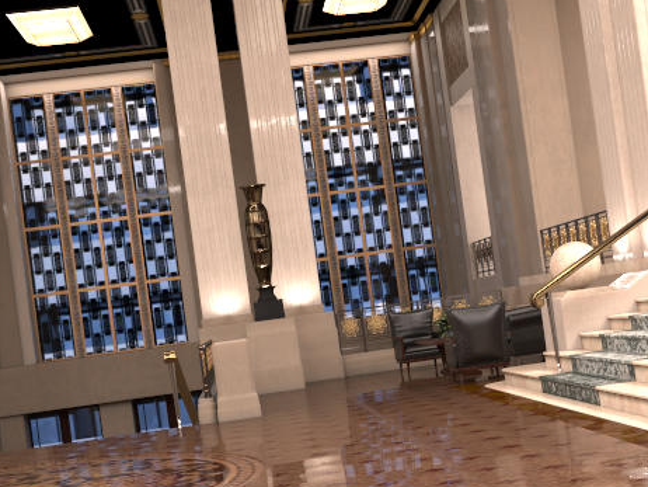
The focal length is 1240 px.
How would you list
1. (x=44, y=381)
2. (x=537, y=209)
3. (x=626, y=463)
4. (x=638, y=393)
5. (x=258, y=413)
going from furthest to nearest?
(x=44, y=381) > (x=537, y=209) > (x=258, y=413) > (x=638, y=393) > (x=626, y=463)

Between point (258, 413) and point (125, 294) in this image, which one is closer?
point (258, 413)

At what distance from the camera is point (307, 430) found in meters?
10.4

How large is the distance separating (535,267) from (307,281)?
131 inches

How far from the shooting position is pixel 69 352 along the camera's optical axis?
82.1 ft

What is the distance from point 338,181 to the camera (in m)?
25.6

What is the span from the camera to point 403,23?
81.8ft

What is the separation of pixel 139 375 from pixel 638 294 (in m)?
14.1

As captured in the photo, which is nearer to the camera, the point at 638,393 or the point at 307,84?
the point at 638,393

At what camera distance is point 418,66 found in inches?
991

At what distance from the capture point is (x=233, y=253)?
17999 mm

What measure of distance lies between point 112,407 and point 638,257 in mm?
13899

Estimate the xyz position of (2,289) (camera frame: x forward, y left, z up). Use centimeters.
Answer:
(2439, 627, -91)

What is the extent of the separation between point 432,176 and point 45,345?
335 inches

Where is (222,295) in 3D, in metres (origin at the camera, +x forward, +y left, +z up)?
(17.96, 1.47, -0.76)

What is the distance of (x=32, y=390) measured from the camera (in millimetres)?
23943

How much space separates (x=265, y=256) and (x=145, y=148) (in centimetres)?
941

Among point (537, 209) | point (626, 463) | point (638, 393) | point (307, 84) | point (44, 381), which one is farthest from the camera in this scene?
point (307, 84)

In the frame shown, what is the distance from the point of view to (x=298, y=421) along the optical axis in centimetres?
1140

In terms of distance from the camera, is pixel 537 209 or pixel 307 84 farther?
pixel 307 84

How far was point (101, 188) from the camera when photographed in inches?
994

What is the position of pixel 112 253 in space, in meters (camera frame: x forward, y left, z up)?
(25.19, 4.26, -0.21)

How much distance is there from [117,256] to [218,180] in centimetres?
771
